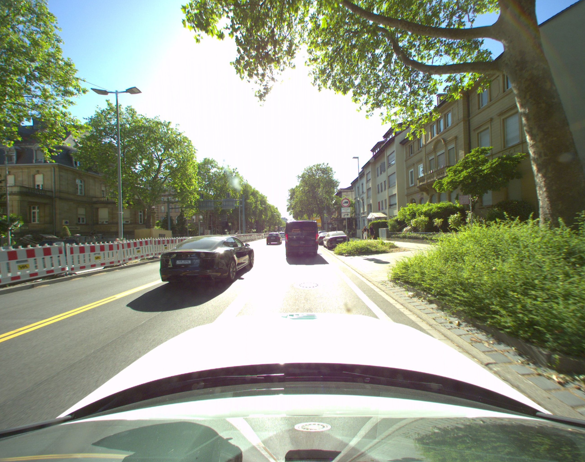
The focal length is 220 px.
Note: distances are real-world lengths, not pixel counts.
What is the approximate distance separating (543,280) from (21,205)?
135 ft

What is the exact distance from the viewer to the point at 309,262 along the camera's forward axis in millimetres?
10715

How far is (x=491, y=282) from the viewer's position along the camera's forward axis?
10.9 feet

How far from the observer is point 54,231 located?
1131 inches

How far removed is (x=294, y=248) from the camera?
12956 millimetres

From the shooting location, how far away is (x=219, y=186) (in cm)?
4770

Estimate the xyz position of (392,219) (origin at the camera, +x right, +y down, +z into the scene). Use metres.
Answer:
(12.58, -1.41, 27.22)

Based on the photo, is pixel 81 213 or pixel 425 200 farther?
pixel 81 213

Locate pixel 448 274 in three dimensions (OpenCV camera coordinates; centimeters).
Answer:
(276, 75, 381)

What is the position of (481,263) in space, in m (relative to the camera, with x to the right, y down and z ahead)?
(3.21, 0.54, 3.65)

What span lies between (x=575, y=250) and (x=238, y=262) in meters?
9.78

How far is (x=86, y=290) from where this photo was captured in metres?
6.18

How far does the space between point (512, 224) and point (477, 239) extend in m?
0.64

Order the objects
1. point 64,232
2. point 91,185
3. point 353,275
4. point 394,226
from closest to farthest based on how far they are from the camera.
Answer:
1. point 353,275
2. point 394,226
3. point 64,232
4. point 91,185

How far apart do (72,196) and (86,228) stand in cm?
460

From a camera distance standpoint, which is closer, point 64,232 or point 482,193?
point 482,193

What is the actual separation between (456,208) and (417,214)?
2.95 meters

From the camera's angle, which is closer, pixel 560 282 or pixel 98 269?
pixel 560 282

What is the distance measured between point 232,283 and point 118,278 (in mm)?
4329

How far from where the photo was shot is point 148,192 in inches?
1113

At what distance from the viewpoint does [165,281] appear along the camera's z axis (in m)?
5.48

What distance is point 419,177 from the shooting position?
21597 mm

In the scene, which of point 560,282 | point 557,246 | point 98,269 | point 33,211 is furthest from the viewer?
point 33,211
